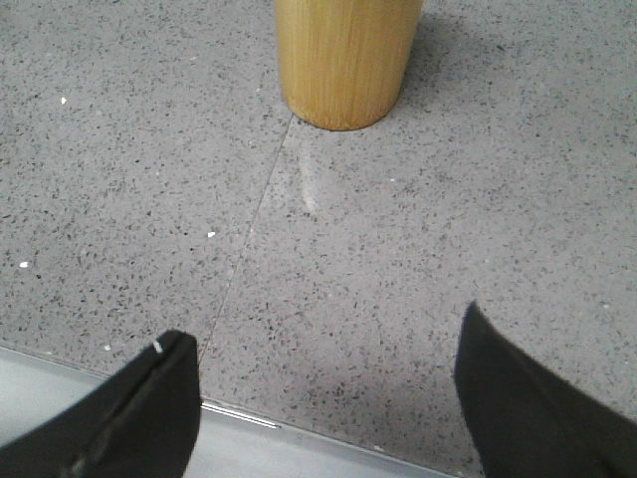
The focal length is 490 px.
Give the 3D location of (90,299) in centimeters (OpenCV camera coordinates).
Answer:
(-12.1, 3.9, 26.5)

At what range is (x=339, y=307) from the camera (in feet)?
0.866

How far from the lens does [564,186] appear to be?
0.298 m

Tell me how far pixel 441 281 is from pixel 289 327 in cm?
8.7

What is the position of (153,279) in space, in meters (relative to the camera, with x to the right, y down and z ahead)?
(-0.089, 0.028, 0.270)

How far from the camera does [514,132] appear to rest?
0.315 metres

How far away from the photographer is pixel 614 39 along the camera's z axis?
1.154 feet

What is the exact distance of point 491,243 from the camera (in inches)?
11.06

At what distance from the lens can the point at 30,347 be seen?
0.254 metres

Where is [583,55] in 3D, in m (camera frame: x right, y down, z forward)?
(0.187, -0.120, 0.344)

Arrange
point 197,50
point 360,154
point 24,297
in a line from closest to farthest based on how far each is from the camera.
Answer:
1. point 24,297
2. point 360,154
3. point 197,50

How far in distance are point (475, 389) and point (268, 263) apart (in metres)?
0.182

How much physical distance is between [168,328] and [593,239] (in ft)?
0.793

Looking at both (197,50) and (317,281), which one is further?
(197,50)

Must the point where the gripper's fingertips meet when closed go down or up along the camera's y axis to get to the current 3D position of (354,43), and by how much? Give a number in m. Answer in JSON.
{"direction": "up", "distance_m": 0.125}

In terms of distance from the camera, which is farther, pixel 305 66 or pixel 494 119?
pixel 494 119

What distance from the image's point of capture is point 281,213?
0.945 ft

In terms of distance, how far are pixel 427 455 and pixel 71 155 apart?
0.263 m

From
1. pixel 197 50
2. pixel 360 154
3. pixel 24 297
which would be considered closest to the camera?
pixel 24 297

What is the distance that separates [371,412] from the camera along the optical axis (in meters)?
0.241

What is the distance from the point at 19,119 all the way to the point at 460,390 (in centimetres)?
31.8

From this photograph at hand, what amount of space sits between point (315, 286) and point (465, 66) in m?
0.190

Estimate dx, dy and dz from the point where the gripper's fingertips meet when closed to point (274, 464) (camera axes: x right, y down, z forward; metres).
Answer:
(-0.022, 0.079, 0.115)

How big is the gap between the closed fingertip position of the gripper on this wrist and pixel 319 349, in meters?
0.141

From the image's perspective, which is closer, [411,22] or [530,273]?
[411,22]

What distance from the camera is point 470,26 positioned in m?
0.355

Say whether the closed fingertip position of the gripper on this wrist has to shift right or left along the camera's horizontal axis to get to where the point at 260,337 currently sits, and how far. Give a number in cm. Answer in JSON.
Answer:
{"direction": "left", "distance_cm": 3.2}
